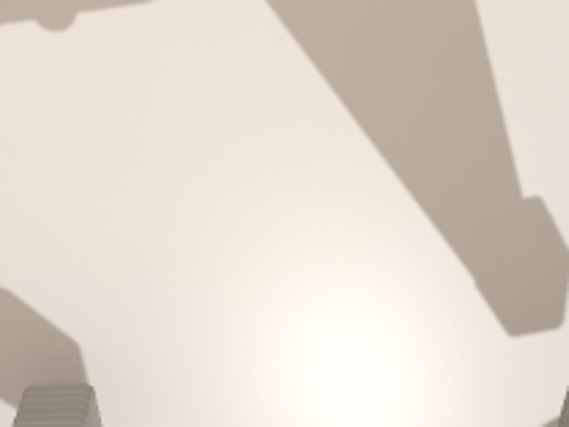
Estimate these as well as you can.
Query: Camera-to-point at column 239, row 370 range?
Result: The camera is 105 mm from the point at column 239, row 370.
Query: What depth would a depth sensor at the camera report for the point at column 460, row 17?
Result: 93 mm, roughly.
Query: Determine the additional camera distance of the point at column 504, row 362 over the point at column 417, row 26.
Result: 21 mm.
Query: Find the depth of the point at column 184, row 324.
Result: The point at column 184, row 324 sits about 101 mm away.
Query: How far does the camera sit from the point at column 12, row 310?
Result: Somewhere near 95 mm.
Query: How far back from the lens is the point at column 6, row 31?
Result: Roughly 84 mm.
